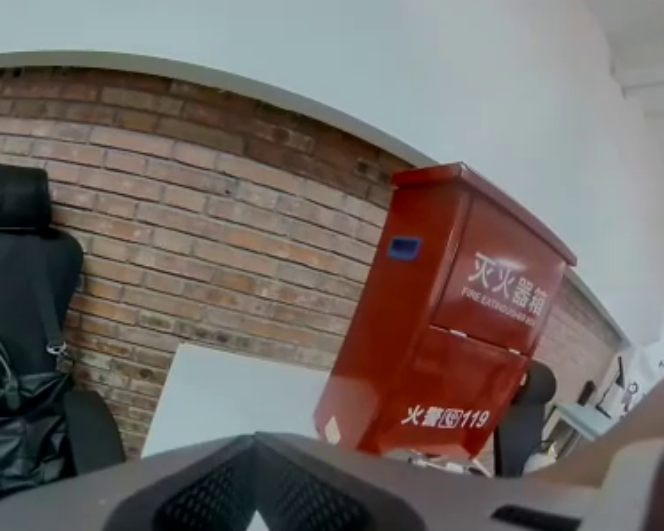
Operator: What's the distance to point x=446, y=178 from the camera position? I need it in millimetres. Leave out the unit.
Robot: 388
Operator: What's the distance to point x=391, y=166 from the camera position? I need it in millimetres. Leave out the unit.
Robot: 832
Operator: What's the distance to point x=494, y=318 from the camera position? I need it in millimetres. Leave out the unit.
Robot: 431
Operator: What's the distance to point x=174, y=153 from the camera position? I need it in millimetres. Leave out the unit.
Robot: 600
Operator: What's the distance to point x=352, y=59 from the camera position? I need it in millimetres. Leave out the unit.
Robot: 601
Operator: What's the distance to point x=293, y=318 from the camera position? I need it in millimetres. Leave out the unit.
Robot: 787
